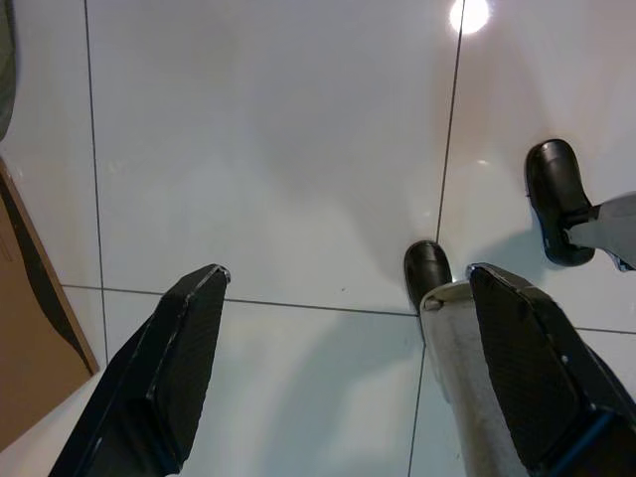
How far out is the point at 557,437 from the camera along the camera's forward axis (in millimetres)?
71

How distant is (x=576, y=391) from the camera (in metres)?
0.07

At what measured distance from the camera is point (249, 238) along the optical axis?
0.64m

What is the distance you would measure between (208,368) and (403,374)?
60.5 cm

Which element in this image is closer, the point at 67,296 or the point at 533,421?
the point at 533,421

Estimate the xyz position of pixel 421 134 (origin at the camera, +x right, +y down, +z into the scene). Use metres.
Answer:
(0.148, -0.150, 0.591)

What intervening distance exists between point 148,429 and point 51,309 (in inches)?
28.90

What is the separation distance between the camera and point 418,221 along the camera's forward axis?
0.61 m

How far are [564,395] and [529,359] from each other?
11mm

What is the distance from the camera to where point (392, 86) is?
0.58 metres

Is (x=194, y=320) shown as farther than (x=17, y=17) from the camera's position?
No

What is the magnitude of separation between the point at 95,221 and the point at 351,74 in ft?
1.55

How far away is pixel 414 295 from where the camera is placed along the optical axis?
0.61 metres

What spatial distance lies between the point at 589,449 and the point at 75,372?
80.8 cm

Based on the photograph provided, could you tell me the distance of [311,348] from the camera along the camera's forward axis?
2.182 feet

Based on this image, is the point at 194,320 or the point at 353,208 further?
the point at 353,208

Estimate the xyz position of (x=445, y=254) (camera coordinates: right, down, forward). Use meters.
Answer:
(0.189, 0.027, 0.611)

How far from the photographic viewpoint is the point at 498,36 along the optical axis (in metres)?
0.56

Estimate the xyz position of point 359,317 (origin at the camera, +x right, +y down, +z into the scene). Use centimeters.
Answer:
(6.1, 12.8, 64.5)

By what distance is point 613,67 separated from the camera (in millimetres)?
551

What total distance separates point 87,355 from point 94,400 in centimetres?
76.6
